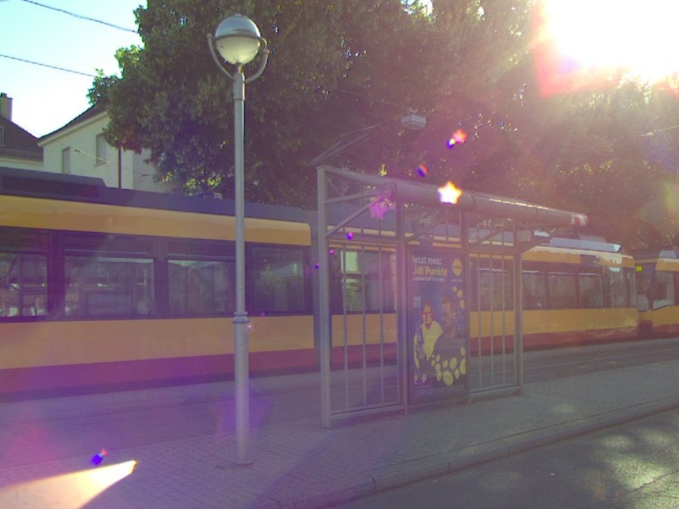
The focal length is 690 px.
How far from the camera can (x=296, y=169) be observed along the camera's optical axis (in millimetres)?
19599

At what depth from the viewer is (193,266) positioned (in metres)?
14.3

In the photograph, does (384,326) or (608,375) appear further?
(608,375)

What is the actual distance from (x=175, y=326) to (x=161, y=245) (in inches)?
117

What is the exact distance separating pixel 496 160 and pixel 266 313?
56.3 ft

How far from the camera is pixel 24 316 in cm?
942

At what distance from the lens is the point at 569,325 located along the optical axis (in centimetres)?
2061

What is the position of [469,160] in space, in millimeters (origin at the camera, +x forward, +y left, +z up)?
(22917, -4109, 2899)

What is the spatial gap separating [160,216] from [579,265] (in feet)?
46.3

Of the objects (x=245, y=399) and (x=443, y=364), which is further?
(x=245, y=399)

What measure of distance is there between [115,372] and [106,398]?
51.0 inches

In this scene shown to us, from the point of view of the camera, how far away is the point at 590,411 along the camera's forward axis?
858 centimetres

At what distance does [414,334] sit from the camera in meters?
8.35

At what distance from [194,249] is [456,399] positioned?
7103 millimetres

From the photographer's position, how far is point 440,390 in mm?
8594

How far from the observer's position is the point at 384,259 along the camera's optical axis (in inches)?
324

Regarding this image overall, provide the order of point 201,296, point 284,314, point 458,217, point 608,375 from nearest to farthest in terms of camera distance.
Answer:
point 458,217, point 608,375, point 284,314, point 201,296

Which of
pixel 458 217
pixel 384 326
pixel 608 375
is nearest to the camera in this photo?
pixel 384 326

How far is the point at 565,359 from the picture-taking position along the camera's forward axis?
16.5 metres

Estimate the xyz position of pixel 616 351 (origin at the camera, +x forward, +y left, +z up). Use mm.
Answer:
(18466, -7079, -2437)

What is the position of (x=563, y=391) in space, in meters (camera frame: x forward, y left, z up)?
(10.14, -3.19, -1.90)

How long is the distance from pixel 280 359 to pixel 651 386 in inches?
240

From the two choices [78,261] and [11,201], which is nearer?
[11,201]
